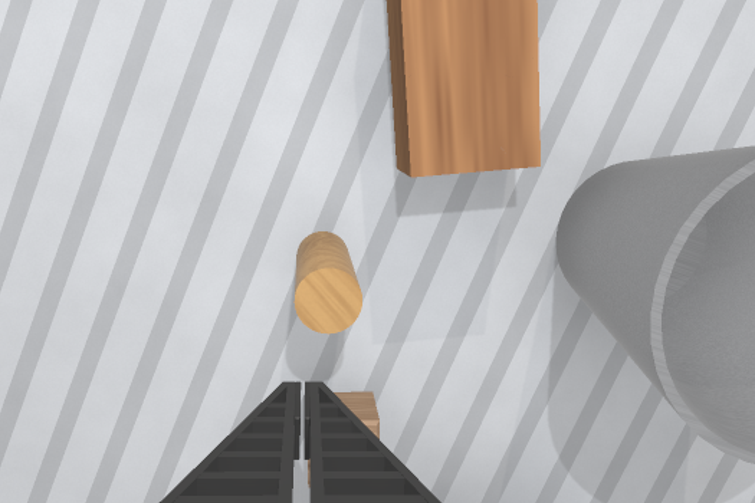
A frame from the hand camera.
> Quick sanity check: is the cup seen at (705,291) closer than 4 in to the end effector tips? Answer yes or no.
no
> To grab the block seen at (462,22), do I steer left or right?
right
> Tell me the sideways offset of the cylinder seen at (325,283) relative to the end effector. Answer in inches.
0.3 right
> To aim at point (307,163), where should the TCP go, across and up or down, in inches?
0.1 right, 2.0 up
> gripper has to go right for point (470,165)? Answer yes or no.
yes
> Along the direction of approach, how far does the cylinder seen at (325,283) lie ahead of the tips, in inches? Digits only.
1.7
